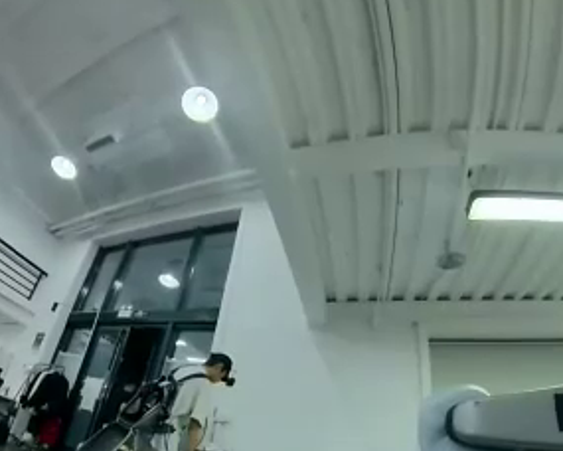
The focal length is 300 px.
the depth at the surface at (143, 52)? 13.4 ft
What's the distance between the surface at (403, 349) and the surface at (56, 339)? 18.4 ft
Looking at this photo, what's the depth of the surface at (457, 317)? 10.2 ft
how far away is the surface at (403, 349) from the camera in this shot 9.8 ft
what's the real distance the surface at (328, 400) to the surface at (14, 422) 15.7 ft
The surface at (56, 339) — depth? 13.7 ft
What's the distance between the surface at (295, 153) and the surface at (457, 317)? 8.4 ft
